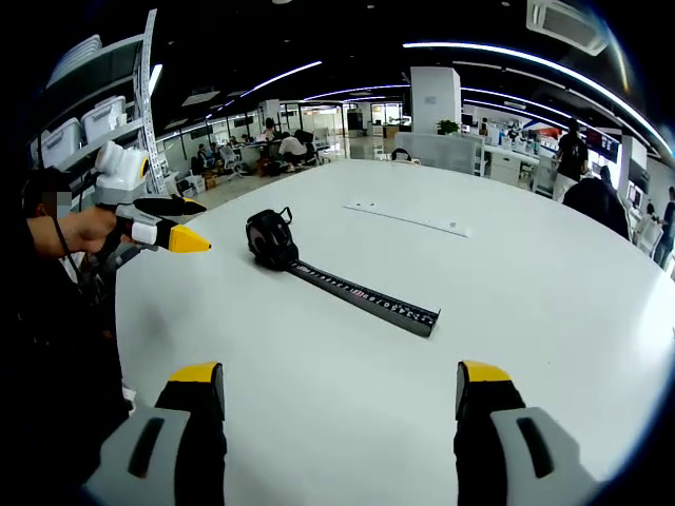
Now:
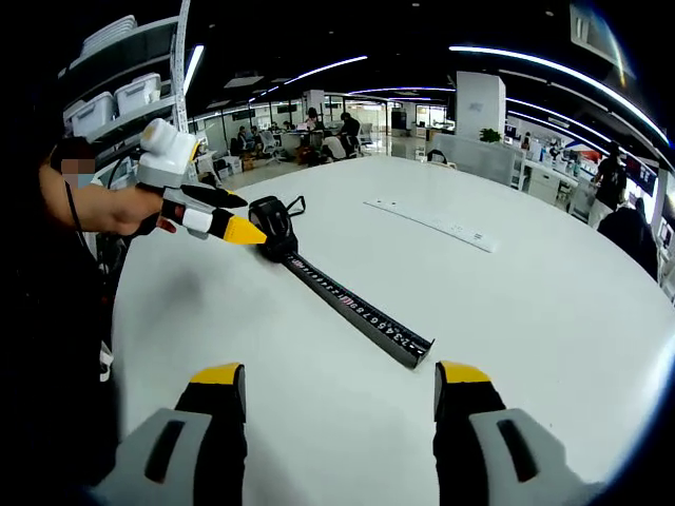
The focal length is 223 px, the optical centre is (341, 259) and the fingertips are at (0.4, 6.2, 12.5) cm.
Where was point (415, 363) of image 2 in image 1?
[428, 332]
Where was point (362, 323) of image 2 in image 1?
[376, 309]
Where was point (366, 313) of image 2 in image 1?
[378, 300]
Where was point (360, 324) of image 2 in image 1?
[374, 310]
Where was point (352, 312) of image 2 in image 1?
[366, 302]
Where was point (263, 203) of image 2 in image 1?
[263, 217]
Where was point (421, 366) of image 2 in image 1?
[433, 334]
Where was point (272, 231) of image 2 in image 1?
[275, 242]
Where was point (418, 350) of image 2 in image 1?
[429, 321]
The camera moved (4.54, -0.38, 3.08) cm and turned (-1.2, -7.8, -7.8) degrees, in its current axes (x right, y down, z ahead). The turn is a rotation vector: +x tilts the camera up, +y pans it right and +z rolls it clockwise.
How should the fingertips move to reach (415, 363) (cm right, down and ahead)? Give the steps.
Match in image 1: (428, 332)
Lens distortion: significant, but it mostly cancels in the depth
With the camera's turn undone = (428, 332) rotated by (1.2, 7.8, 7.8) degrees = (453, 345)
Shift in x = 453 − 415 = 38 px
Pixels from centre = 453 − 341 = 112 px
Depth = (focal length × move right − pixels from centre × move ahead) / shift = (223 × 4.54 − 112 × 3.08) / 38 = (1012.42 − 344.96) / 38 = 667.46 / 38 = 17.6 cm
Right of the camera ≈ 6.5 cm
Down from the camera ≈ 9.3 cm
Offset = (right, down, depth) − fingertips = (6.5, 9.3, 17.6) − (0.4, 6.2, 12.5) = (6.1, 3.1, 5.1) cm
Between the fingers? no
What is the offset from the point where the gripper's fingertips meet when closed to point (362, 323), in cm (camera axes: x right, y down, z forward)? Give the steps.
Match in image 1: (376, 309)
Lens distortion: small
With the camera's turn undone = (376, 309) rotated by (1.2, 7.8, 7.8) degrees = (401, 312)
Shift in x = 401 − 362 = 39 px
Pixels from centre = 401 − 341 = 60 px
Depth = (focal length × move right − pixels from centre × move ahead) / shift = (223 × 4.54 − 60 × 3.08) / 39 = (1012.42 − 184.8) / 39 = 827.62 / 39 = 21.2 cm
Right of the camera = (x − centre x) × depth / focal length = (362 − 341) × 21.2 / 223 = 2.0 cm
Down from the camera = (y − centre y) × depth / focal length = (323 − 259) × 21.2 / 223 = 6.1 cm
Offset = (right, down, depth) − fingertips = (2.0, 6.1, 21.2) − (0.4, 6.2, 12.5) = (1.6, -0.1, 8.7) cm
Between the fingers? no
